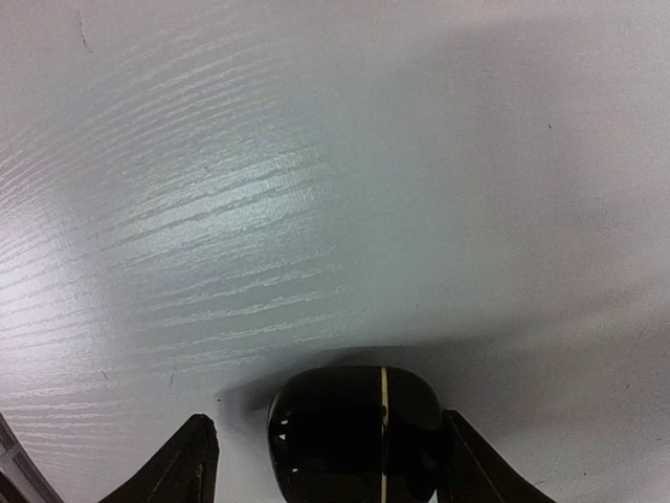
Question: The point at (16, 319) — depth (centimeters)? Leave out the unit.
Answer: 10.5

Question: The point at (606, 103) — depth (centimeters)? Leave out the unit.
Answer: 6.9

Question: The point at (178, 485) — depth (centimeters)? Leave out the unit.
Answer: 6.3

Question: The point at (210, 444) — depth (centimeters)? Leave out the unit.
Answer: 8.3

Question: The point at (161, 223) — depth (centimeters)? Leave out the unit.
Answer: 8.8

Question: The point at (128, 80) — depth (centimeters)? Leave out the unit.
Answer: 7.9

